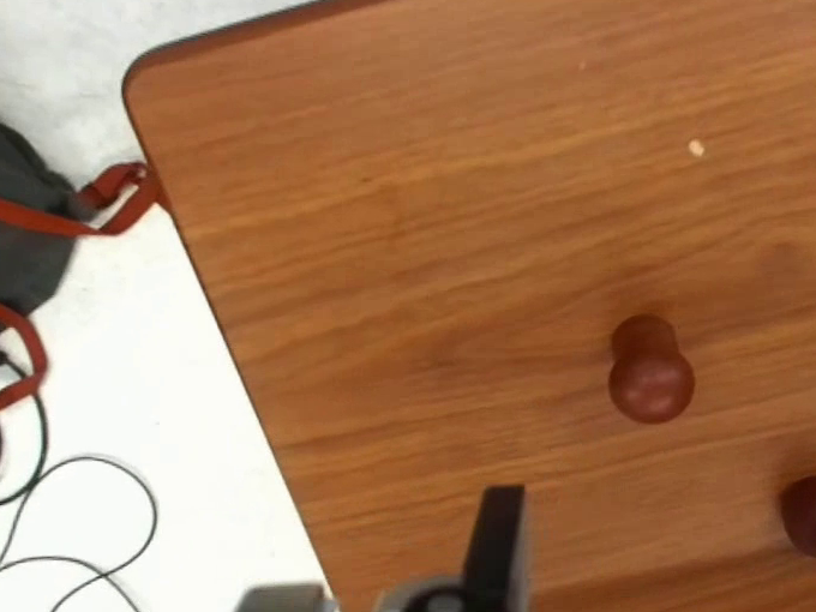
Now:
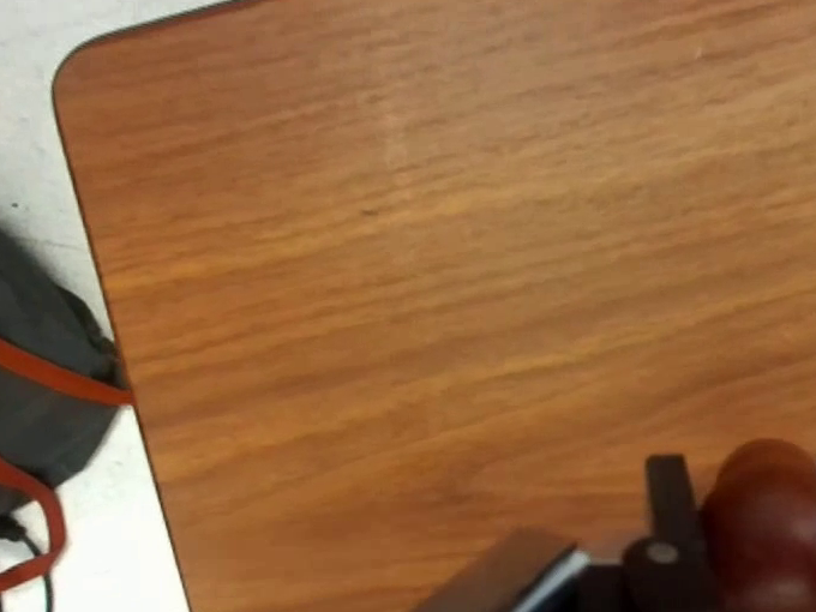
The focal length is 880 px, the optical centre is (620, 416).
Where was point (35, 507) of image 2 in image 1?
[12, 333]
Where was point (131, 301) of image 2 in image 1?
[202, 244]
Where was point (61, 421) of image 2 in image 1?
[25, 254]
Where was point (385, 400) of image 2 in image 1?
[388, 303]
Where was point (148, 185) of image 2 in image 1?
[206, 163]
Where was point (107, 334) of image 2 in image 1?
[54, 171]
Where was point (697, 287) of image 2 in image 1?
[590, 223]
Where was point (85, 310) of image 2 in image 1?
[26, 144]
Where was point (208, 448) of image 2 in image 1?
[271, 340]
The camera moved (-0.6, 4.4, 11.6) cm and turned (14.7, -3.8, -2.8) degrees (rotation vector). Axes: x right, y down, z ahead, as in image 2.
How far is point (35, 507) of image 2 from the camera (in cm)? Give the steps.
Match in image 1: (12, 333)
Lens distortion: small
With the camera's turn undone = (12, 333) rotated by (-14.7, 3.8, 2.8) degrees = (91, 532)
Shift in x = 91 − 35 = 56 px
Pixels from centre = 91 − 620 = -529 px
Depth = (focal length × move right − pixels from centre × move ahead) / shift = (880 × (-0.6) − (-529) × 11.6) / 56 = (-528 − (-6136.4)) / 56 = 5608.4 / 56 = 100.1 cm
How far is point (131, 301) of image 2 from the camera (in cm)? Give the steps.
Match in image 1: (202, 244)
Lens distortion: small
With the camera's turn undone = (202, 244) rotated by (-14.7, 3.8, 2.8) degrees = (282, 456)
Shift in y = 456 − 301 = 155 px
Pixels from centre = 456 − 416 = 40 px
Depth = (focal length × move down − pixels from centre × move ahead) / shift = (880 × 4.4 − 40 × 11.6) / 155 = (3872 − 464) / 155 = 3408 / 155 = 22.0 cm
